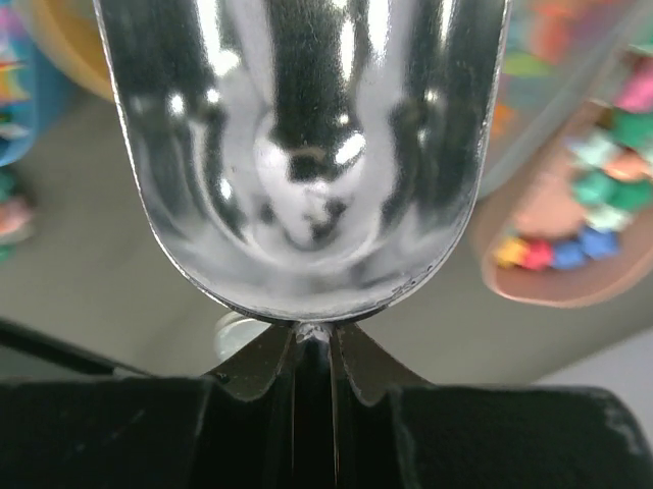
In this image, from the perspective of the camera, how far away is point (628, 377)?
39.8cm

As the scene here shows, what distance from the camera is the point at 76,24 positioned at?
6.20 inches

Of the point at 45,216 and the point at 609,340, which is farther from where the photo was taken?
the point at 609,340

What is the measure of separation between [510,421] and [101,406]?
0.03 metres

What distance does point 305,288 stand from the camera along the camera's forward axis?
7.0 cm

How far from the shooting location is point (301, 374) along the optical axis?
8.0 centimetres

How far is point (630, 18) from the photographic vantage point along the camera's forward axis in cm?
15.8

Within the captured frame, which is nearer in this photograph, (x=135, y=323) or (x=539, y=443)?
(x=539, y=443)

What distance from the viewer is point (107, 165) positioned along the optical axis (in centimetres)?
23.5

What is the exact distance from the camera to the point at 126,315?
12.81 inches

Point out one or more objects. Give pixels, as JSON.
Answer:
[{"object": "metal scoop", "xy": [306, 154]}]

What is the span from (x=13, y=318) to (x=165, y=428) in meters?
0.38

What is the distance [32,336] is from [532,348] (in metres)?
0.45

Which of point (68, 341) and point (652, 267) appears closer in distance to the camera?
point (652, 267)

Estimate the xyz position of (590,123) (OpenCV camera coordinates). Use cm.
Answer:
(14.1, -6.6, 21.1)

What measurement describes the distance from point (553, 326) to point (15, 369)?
1.612 ft

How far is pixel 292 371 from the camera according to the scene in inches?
3.14

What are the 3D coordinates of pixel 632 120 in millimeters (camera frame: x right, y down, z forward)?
(151, -63, 195)
